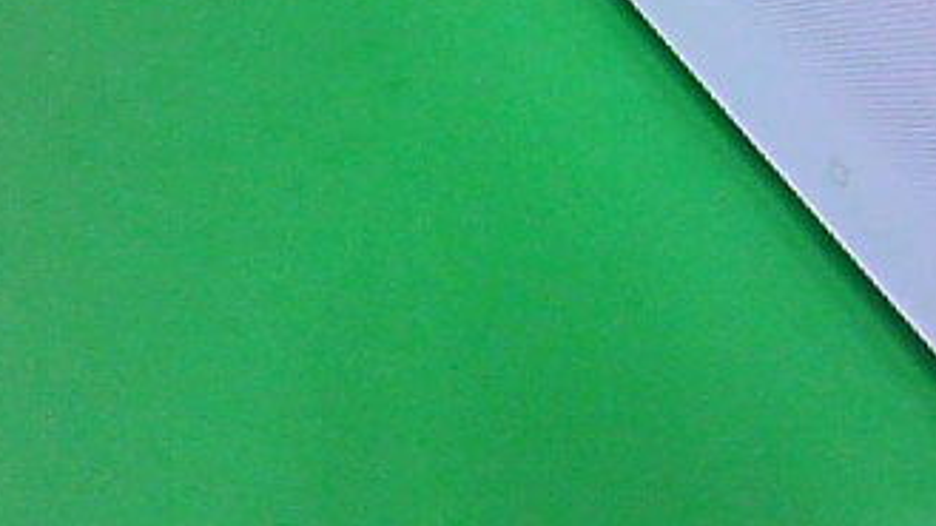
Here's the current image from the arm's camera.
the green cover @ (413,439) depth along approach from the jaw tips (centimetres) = 22.6
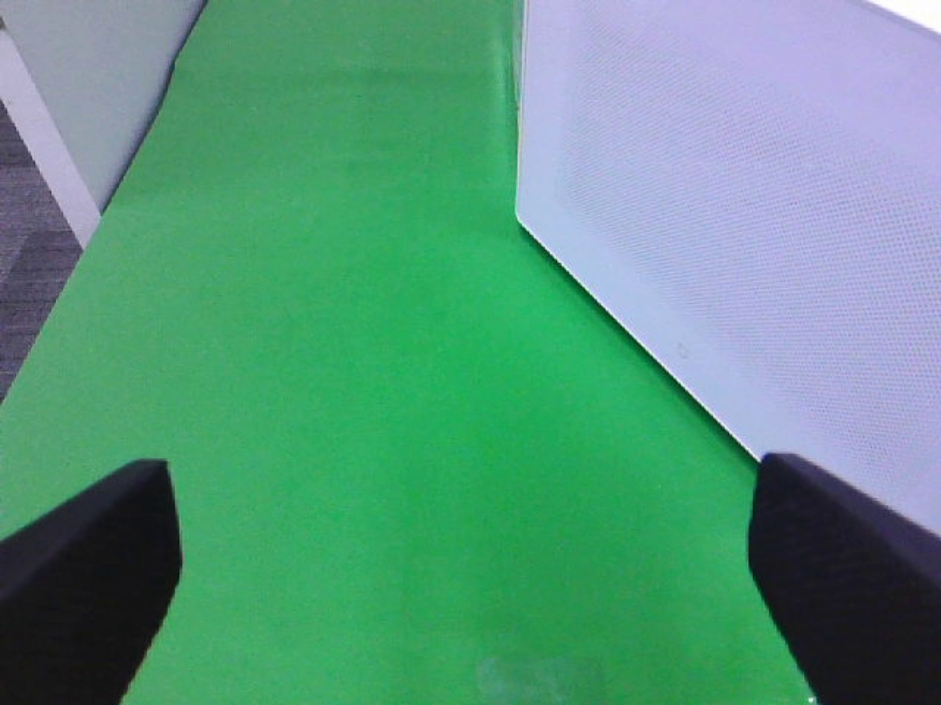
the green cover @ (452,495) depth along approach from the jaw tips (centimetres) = 24.5
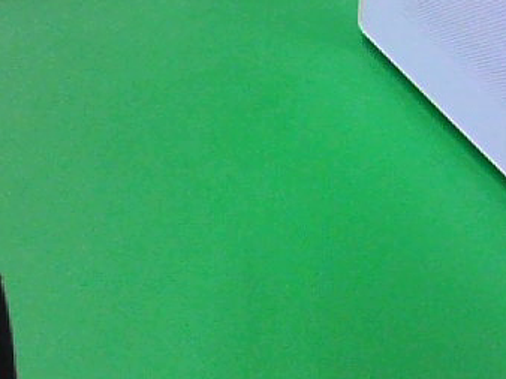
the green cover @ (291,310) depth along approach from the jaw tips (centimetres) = 24.5
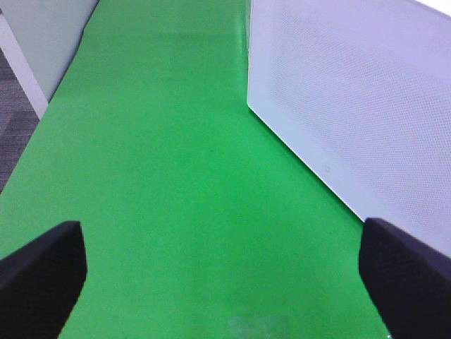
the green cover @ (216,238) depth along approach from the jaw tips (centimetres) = 24.5
